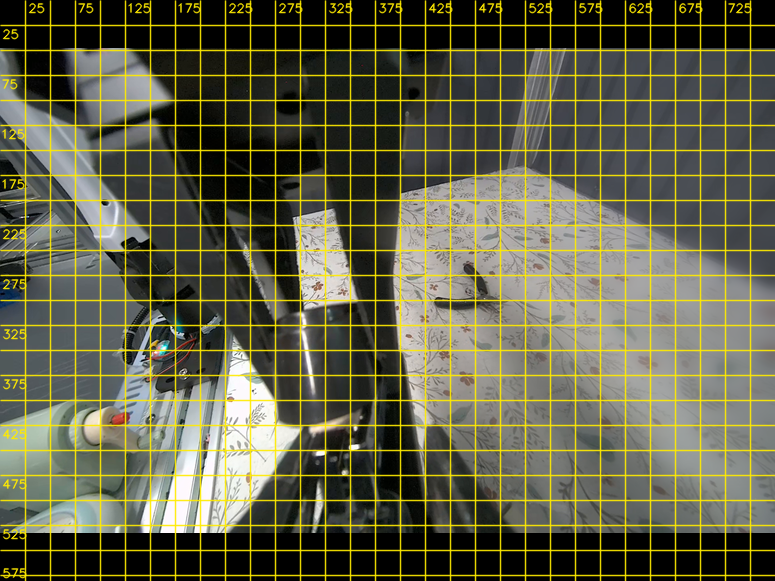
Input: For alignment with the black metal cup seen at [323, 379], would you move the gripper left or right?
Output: left
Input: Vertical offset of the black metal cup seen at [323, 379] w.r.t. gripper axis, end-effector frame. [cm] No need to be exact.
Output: up 4 centimetres
